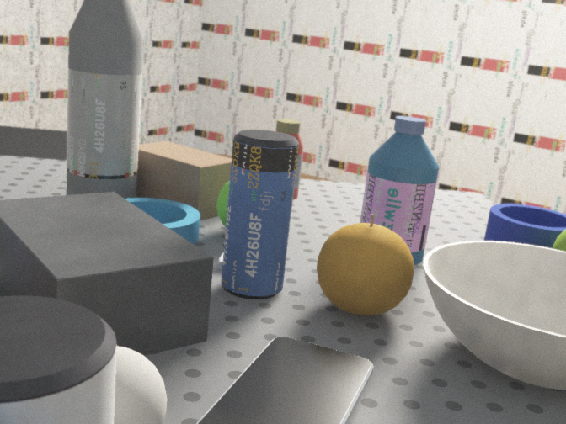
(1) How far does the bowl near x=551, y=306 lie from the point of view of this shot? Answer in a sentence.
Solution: I'd estimate 56.3 cm.
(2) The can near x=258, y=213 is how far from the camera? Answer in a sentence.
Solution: That's 53.6 cm.
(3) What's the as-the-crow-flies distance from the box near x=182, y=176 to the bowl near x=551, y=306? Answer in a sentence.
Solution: It comes to 39.7 cm.
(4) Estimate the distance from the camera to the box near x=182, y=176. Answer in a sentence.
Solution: It's about 74.5 cm away.
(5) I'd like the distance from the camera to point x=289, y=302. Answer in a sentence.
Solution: The camera is 56.4 cm from point x=289, y=302.
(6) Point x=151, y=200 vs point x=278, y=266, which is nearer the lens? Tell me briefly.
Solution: Point x=278, y=266, by the look of it.
